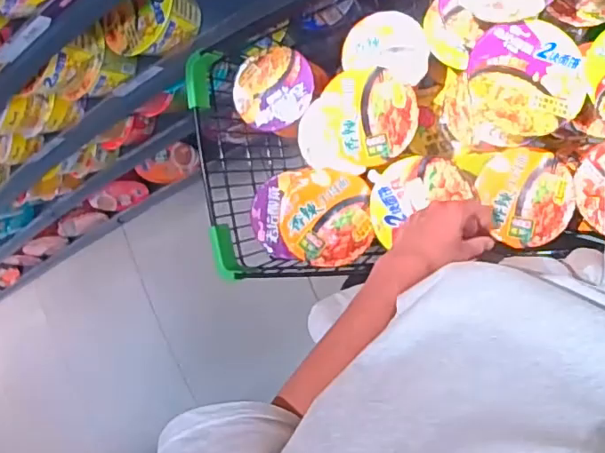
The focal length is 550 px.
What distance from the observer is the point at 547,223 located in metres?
0.657

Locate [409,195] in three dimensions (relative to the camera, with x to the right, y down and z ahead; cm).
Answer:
(13.9, -4.1, 69.8)

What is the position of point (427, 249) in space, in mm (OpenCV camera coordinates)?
(128, 23, 548)

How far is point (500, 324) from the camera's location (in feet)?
1.194

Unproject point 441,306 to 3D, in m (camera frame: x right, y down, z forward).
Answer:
(0.105, 0.062, 0.405)

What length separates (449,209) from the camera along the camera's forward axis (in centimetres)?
57.9

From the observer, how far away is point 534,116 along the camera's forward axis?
557 mm

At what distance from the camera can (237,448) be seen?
367mm

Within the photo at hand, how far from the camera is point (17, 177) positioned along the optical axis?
1.114 metres

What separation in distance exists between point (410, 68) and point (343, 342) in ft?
1.542

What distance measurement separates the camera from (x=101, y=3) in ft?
2.091

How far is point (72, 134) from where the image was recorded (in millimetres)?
985

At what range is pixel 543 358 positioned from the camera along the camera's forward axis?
1.050 ft
